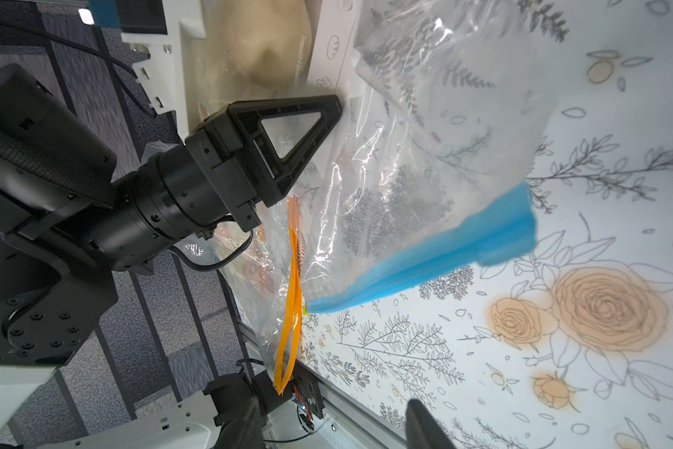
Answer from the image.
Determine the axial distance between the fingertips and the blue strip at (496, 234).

0.084 metres

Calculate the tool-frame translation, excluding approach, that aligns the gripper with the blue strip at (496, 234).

0.090 metres right, 0.024 metres up

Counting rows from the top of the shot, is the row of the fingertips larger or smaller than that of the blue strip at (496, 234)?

larger

